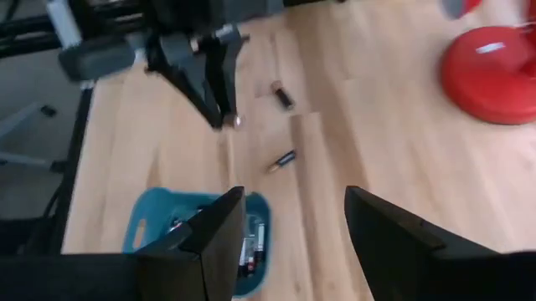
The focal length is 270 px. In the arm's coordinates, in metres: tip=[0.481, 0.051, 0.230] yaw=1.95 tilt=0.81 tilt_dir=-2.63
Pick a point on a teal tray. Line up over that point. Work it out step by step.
Teal tray: pixel (175, 204)
Spot straight below the gripper: (308, 253)
Offset right in the picture ≈ -0.165 m
Offset up in the picture ≈ 0.057 m
Picture right, in the arm's axes = (cos(yaw), sin(yaw)) = (cos(1.95), sin(1.95)) = (-0.370, 0.929)
Picture up, in the arm's axes = (-sin(yaw), cos(yaw)) = (-0.929, -0.370)
Move = offset right × picture right + offset up × picture up = -0.165 × (-0.370, 0.929) + 0.057 × (-0.929, -0.370) = (0.008, -0.174) m
New position = tip + move = (0.481, 0.051) + (0.008, -0.174) = (0.489, -0.123) m
Length of the move = √(0.008² + (-0.174)²) = 0.174 m
Lined up to begin with (within 0.02 m)? 0.174 ≥ 0.02, so no
